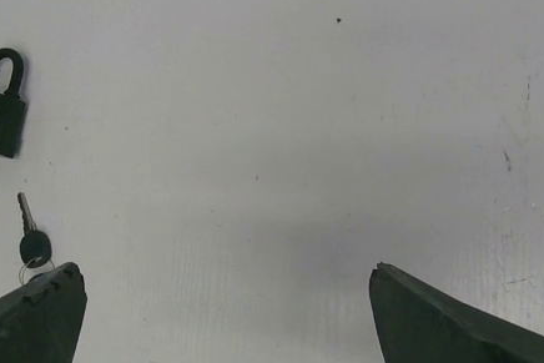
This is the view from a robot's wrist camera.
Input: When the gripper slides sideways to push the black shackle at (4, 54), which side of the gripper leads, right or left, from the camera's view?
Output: left
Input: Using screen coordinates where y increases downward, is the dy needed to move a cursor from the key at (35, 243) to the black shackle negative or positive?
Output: negative
